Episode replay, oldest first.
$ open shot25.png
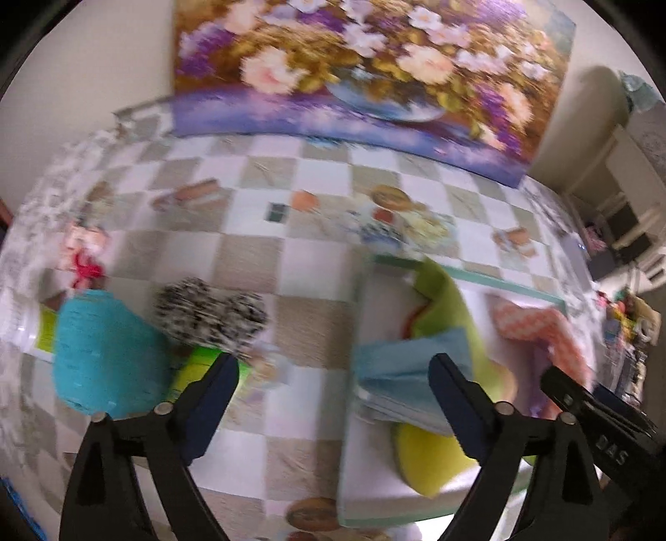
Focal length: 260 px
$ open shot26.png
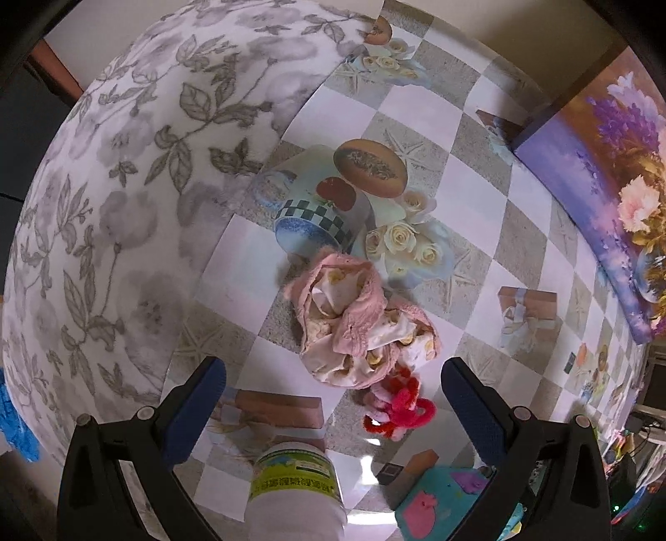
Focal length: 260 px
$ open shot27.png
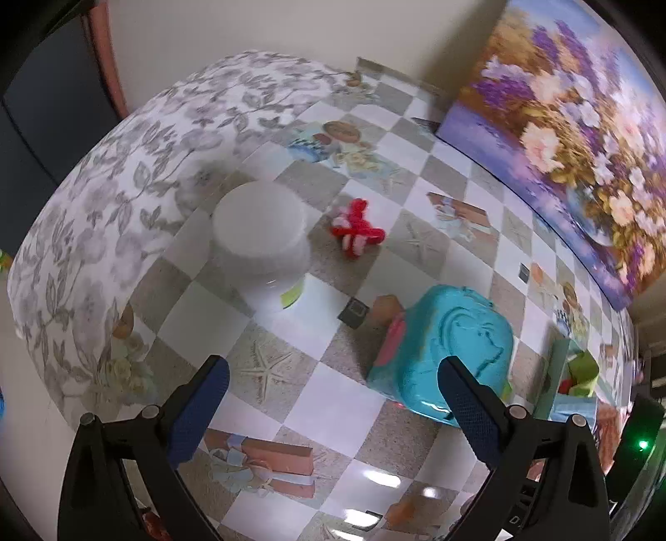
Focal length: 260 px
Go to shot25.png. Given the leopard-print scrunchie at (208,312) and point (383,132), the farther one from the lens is point (383,132).
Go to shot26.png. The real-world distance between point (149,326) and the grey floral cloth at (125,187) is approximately 111mm.
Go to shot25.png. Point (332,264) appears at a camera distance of 244mm.
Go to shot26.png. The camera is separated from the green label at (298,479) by 111mm.
